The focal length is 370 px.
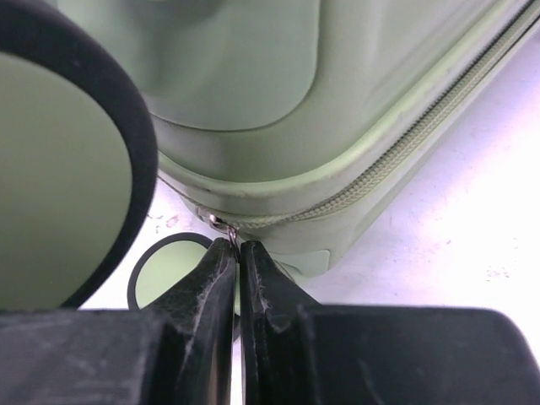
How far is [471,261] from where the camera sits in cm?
22.3

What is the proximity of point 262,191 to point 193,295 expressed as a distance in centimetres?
5.5

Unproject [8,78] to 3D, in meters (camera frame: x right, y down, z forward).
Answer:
(-0.048, -0.023, 0.063)

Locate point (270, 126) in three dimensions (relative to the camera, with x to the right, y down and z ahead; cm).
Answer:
(0.0, -2.4, 11.6)

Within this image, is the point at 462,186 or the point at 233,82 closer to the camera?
the point at 233,82

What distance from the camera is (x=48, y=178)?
0.253 ft

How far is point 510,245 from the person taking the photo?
22.5 cm

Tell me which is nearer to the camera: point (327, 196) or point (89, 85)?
point (89, 85)

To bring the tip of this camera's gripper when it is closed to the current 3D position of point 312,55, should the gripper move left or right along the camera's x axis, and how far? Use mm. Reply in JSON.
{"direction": "right", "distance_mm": 25}

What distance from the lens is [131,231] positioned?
0.325ft

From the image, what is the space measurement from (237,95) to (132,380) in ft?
0.302

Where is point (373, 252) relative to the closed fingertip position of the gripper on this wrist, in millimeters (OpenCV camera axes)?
(77, 13, 82)

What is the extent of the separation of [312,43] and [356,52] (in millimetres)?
15

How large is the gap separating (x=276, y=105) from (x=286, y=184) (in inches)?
1.19

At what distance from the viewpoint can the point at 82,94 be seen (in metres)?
0.073

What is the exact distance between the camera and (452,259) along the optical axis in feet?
0.736

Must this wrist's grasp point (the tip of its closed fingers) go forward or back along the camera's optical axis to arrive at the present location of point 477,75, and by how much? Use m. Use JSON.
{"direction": "forward", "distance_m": 0.038}

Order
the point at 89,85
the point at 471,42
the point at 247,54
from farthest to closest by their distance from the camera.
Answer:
the point at 471,42 > the point at 247,54 > the point at 89,85

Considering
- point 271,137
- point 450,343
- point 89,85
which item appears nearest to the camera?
point 450,343

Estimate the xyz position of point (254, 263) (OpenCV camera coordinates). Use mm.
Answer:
(-5, 19, 112)

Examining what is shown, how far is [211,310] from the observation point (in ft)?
0.259

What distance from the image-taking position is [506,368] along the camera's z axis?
3.2 cm

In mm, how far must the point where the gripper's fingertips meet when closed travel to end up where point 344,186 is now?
49

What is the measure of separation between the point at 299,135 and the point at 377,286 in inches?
5.30

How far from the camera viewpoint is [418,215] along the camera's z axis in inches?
9.40

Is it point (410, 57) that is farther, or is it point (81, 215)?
point (410, 57)

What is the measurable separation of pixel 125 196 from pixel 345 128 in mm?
76
